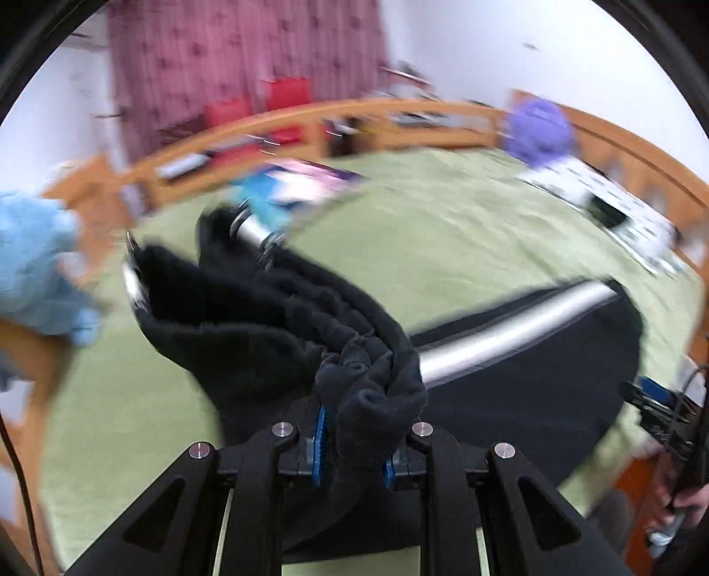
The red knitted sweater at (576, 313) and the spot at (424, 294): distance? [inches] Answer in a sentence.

This image doesn't seem to have a red knitted sweater in it.

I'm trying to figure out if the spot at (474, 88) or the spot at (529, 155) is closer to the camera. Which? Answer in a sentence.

The spot at (529, 155) is nearer.

